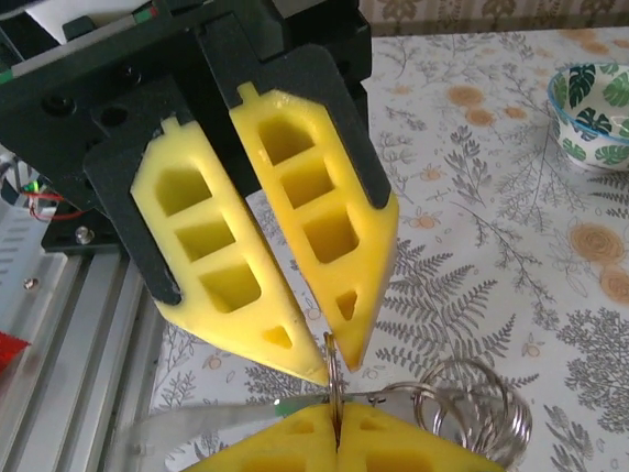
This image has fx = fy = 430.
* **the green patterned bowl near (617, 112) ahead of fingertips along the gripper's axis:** 346 mm.
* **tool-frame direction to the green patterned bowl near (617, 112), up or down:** Up.
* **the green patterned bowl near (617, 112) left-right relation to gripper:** Right.
